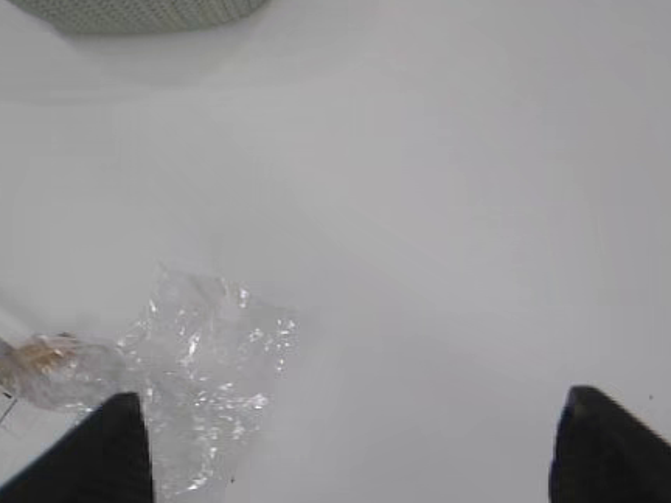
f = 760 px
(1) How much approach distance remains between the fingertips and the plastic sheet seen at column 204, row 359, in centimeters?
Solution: Approx. 20 cm.
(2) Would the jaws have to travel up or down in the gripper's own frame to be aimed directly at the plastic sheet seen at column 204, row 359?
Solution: Down.
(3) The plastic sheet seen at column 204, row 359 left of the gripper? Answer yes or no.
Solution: Yes.
